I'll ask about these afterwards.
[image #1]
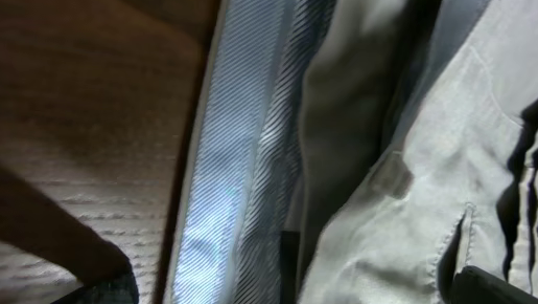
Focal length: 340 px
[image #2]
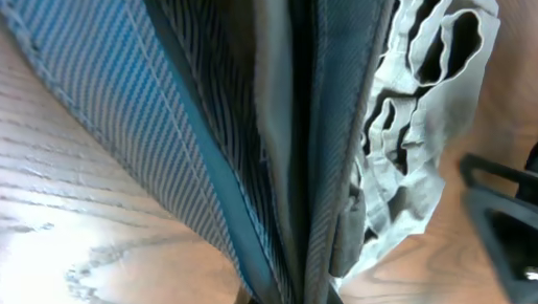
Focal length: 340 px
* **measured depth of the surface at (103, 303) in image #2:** 21.4 cm
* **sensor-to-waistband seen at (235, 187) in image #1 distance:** 10.5 cm
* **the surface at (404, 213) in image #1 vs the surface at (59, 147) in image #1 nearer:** the surface at (59, 147) in image #1
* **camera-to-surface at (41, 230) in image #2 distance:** 18.0 cm
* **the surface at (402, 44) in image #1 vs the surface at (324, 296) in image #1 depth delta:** 2.7 cm
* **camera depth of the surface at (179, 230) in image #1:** 10.0 cm
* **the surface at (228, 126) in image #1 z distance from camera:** 10.2 cm
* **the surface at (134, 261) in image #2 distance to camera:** 21.4 cm
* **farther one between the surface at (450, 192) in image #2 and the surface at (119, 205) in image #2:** the surface at (450, 192) in image #2
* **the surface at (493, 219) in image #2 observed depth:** 21.0 cm
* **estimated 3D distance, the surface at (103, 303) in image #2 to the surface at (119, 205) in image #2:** 6.8 cm
